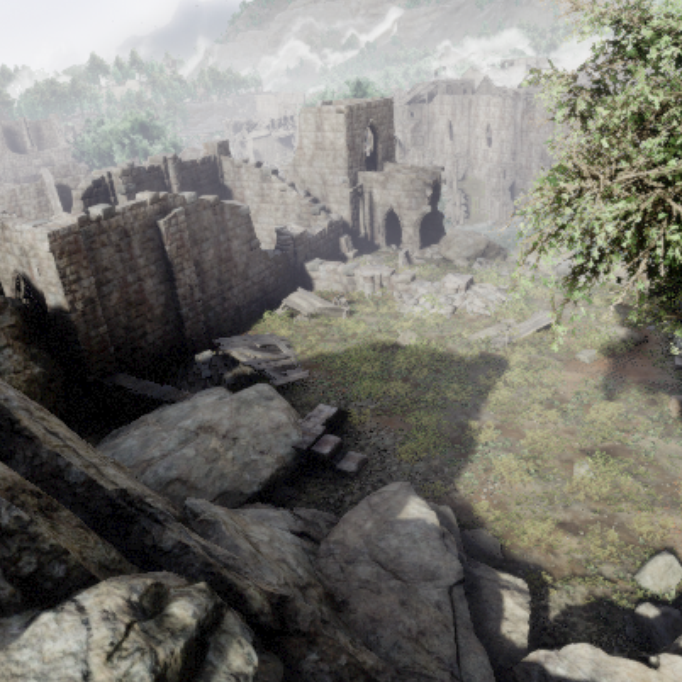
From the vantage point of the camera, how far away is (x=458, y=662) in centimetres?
880

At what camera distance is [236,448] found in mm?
15893

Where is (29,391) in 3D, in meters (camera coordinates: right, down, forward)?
(-9.61, 1.52, 16.38)

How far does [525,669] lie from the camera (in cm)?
874

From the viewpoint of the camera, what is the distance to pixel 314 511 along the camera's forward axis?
13.8m

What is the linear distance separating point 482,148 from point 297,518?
63.6 meters

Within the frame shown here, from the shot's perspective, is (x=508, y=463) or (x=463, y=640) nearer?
(x=463, y=640)

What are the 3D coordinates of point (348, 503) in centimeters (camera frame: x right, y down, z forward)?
(18, 445, 1503)

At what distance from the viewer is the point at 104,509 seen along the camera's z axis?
318 inches

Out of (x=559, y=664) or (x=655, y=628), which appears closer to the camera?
(x=559, y=664)

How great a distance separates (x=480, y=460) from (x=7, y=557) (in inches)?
505

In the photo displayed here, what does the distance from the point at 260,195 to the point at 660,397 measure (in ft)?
91.0

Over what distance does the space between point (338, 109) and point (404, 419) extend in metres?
26.0

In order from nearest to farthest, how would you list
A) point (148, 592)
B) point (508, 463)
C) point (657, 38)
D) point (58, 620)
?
point (58, 620) → point (148, 592) → point (657, 38) → point (508, 463)

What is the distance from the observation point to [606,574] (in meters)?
12.0

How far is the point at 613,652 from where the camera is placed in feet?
34.3

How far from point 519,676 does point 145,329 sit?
19.0 metres

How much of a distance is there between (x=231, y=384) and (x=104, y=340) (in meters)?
5.22

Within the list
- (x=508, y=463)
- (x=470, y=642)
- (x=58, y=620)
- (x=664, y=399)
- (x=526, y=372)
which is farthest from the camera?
(x=526, y=372)

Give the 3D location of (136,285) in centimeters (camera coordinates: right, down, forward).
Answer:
(-850, -231, 2213)

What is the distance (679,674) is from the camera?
797 cm

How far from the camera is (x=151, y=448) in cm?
1583

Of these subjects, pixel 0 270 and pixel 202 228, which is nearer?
pixel 0 270
